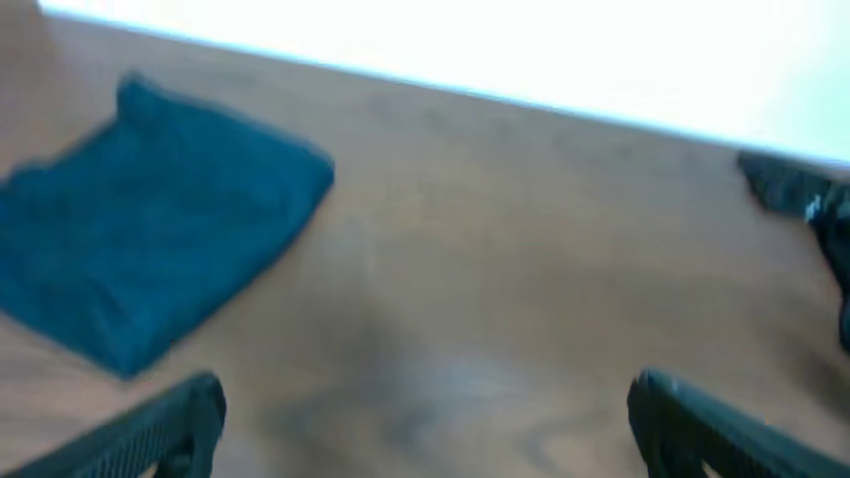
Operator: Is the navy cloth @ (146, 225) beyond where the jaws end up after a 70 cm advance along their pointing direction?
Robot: nope
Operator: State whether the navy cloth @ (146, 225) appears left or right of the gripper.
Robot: left
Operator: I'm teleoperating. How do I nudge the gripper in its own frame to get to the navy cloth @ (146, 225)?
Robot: left: 26.4 cm, down: 9.1 cm, forward: 29.3 cm
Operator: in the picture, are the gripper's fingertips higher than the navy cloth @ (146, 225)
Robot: nope
